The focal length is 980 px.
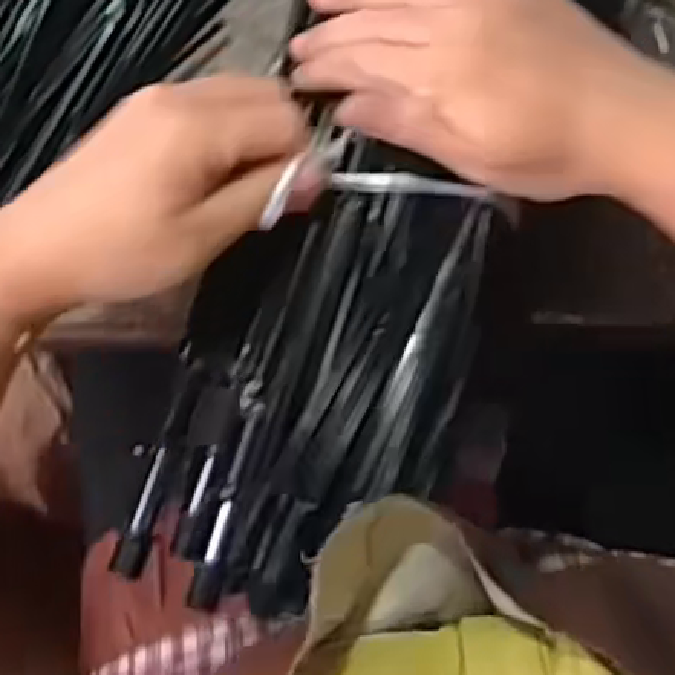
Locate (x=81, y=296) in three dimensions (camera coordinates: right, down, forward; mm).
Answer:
(-85, -15, 332)

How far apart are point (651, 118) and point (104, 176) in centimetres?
18.7

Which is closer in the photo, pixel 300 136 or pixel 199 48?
pixel 300 136

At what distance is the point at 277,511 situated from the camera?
35.7cm

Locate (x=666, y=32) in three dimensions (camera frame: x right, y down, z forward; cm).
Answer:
(15.6, -14.4, 44.3)

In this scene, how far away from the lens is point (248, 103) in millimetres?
342

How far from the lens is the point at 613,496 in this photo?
644 mm

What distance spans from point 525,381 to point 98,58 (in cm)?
35.9

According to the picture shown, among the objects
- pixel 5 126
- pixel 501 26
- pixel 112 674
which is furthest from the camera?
pixel 112 674

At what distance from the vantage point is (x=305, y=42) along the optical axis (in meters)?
0.385

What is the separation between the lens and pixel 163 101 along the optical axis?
1.114 ft

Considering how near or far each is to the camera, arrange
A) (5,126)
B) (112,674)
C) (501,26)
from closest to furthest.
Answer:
(501,26)
(5,126)
(112,674)

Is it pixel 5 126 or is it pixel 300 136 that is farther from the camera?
pixel 5 126

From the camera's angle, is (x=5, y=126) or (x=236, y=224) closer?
(x=236, y=224)

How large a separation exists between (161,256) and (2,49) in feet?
0.562

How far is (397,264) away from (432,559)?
0.341ft

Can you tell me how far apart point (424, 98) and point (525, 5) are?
0.161ft

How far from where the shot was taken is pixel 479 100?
1.093 feet

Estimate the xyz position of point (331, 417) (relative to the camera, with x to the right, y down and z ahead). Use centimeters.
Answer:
(-0.2, 2.7, 36.1)

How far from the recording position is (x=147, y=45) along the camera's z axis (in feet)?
1.468

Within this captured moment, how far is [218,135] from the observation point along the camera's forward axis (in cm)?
33.0

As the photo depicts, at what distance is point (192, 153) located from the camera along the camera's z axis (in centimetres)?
32.5
